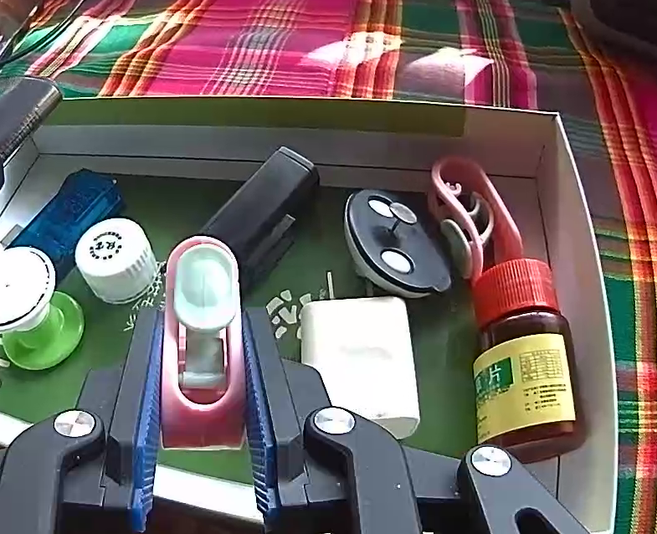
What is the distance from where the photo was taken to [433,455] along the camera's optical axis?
0.08m

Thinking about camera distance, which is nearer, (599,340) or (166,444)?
(166,444)

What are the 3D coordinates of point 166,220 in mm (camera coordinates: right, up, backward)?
(-65, 18, -201)

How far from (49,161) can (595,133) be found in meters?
0.28

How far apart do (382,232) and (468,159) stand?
0.167 ft

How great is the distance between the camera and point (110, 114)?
203 millimetres

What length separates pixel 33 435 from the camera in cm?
7.0

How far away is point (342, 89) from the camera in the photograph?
248mm

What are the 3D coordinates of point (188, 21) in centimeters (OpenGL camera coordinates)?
(-8.6, 15.9, -29.7)

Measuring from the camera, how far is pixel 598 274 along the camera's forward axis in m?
0.14

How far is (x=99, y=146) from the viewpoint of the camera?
0.720ft

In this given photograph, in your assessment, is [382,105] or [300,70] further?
[300,70]

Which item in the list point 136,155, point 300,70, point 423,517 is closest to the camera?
point 423,517

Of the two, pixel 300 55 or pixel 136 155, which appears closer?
pixel 136 155

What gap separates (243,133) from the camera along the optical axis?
20.5 cm

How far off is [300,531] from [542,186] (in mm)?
167

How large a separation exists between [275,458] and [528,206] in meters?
0.16

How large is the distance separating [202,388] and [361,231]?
0.08 m

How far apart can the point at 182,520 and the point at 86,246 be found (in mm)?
101

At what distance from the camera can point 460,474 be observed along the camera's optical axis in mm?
78

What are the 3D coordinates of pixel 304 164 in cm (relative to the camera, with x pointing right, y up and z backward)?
(-0.8, 3.6, -18.1)

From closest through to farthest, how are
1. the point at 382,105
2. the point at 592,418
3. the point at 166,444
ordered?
the point at 166,444
the point at 592,418
the point at 382,105

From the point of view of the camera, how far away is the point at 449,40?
10.89 inches
